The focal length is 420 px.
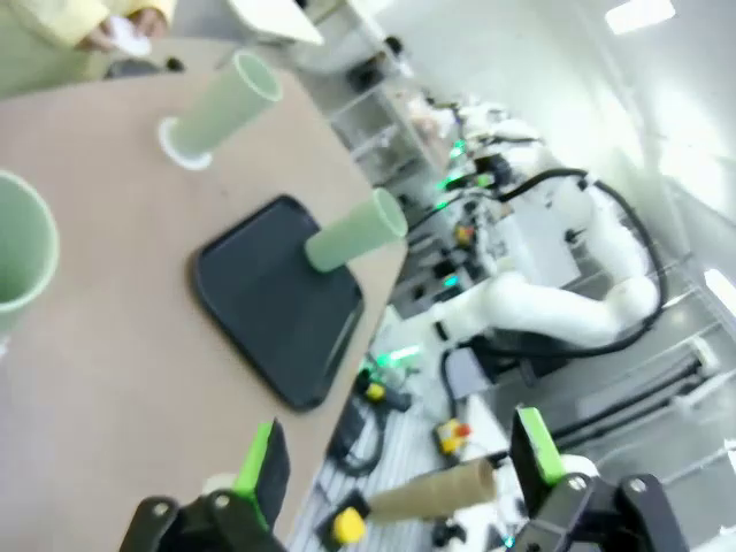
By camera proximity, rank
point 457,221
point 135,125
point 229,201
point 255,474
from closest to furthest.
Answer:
point 255,474
point 135,125
point 229,201
point 457,221

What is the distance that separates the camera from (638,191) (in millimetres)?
3698

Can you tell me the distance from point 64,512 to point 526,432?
34.2cm

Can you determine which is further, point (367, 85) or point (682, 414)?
point (367, 85)

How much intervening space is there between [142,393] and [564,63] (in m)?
4.930

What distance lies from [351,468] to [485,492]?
267 mm

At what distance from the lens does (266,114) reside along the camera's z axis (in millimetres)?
820

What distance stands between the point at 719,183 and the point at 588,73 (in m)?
2.113

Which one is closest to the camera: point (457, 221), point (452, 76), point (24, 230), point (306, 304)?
point (24, 230)

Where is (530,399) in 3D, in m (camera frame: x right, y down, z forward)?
(1.423, 1.024, 3.387)

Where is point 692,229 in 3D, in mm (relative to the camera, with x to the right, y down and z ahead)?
(2672, -432, 2701)

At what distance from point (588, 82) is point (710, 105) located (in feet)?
7.226

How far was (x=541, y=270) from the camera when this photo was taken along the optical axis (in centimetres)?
230.6

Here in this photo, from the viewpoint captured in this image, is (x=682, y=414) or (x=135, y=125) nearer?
(x=135, y=125)

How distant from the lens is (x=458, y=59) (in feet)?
13.920

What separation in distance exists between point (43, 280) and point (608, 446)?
277.0cm

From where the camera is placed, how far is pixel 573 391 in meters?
3.176

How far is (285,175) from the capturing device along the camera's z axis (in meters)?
0.775

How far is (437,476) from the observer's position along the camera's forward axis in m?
0.715

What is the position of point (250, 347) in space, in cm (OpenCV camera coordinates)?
(-14.7, 8.2, 51.0)

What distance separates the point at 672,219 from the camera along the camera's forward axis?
3065mm

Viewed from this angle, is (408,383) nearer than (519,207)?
Yes

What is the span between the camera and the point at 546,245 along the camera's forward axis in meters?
2.344
